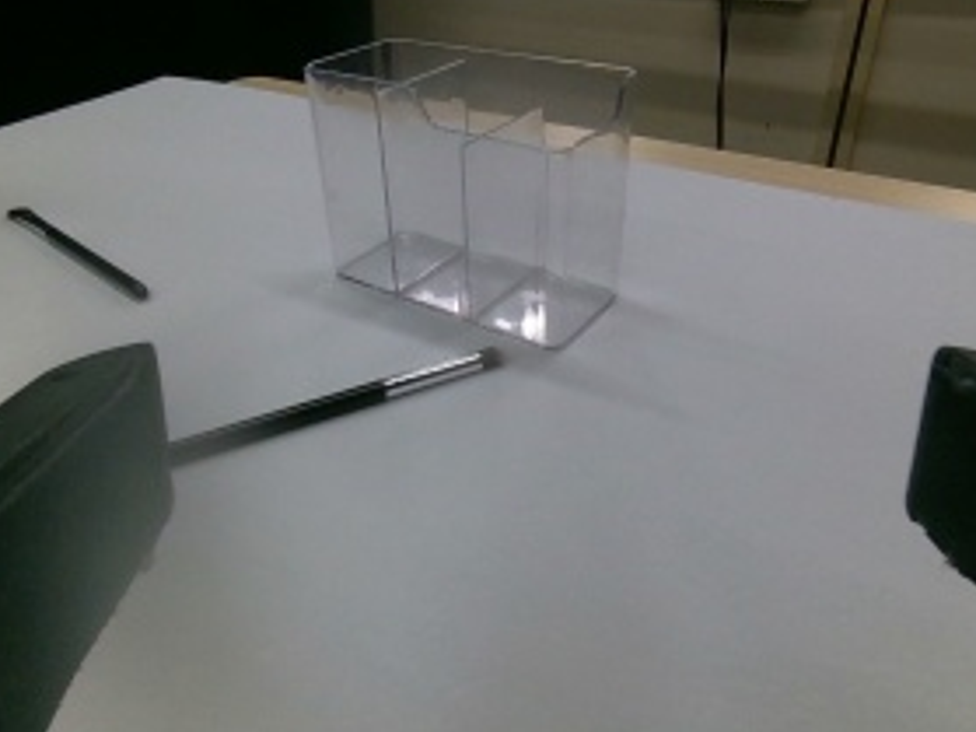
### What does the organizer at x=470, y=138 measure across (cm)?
13.0

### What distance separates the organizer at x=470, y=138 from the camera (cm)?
28.0

